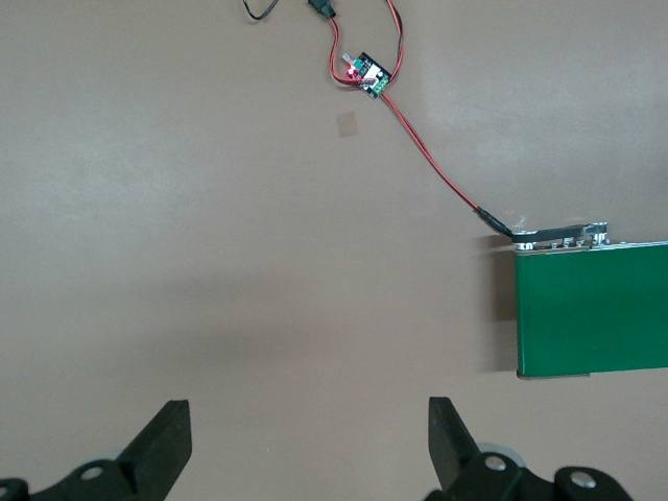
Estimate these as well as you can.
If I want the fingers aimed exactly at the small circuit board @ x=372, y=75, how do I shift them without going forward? Right by 5.3 cm, up by 25.5 cm.
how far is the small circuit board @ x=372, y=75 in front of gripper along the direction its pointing 36.2 cm.
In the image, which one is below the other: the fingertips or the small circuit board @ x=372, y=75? The fingertips.
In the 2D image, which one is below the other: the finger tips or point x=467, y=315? The finger tips.
